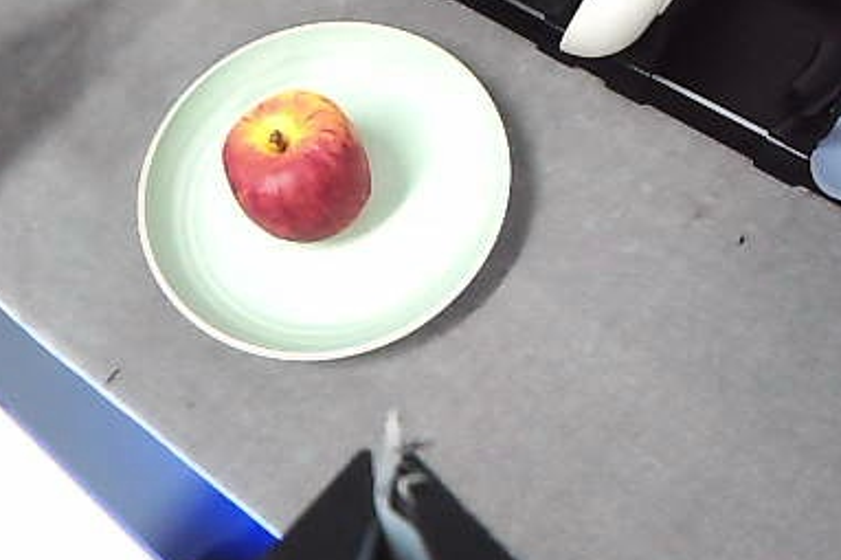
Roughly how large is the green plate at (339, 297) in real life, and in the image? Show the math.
Physical size ≈ 19.9 cm
Edge pixels: (139, 191), (508, 191)
Size in the image = 508 - 139 = 369 px
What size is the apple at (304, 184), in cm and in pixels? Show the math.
Physical size ≈ 7.3 cm
Edge pixels: (267, 100), (327, 235)
Size in the image = sqrt((327 - 267)^2 + (235 - 100)^2) = 148 px
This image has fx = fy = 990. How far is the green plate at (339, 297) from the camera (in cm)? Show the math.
Distance from the camera = focal length * physical size / size in the image = 990 * 19.9 / 369 = 53.4 cm
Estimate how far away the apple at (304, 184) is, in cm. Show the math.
Distance from the camera = focal length * physical size / size in the image = 990 * 7.3 / 148 = 48.8 cm
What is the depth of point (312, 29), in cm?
56.2
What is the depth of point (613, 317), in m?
0.50
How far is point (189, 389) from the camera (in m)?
0.51
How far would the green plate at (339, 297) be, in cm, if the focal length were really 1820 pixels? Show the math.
Distance from the camera = focal length * physical size / size in the image = 1820 * 19.9 / 369 = 98.2 cm
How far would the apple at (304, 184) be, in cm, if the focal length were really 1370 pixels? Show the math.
Distance from the camera = focal length * physical size / size in the image = 1370 * 7.3 / 148 = 67.6 cm
